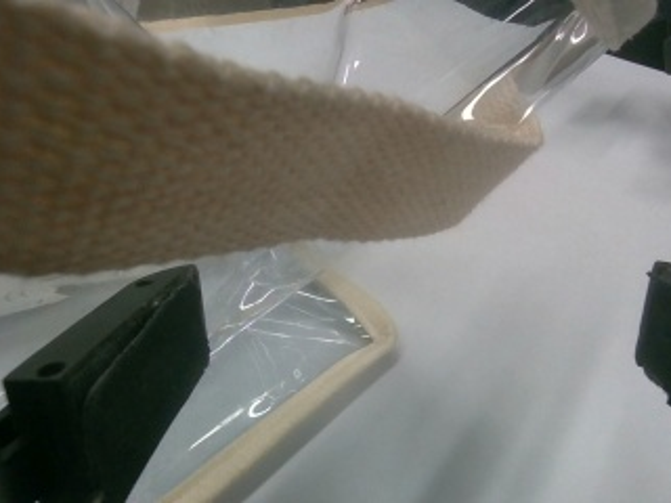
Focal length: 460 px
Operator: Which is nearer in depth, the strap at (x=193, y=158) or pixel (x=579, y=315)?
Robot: The strap at (x=193, y=158)
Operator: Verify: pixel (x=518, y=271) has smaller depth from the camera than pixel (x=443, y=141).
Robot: No
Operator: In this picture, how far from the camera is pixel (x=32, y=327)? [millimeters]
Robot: About 179 mm
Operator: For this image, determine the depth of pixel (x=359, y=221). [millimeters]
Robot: About 71 mm
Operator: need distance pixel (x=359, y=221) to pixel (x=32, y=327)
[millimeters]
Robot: About 162 mm
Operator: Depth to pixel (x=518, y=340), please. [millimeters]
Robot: About 191 mm
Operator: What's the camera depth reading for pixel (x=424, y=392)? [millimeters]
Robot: About 169 mm
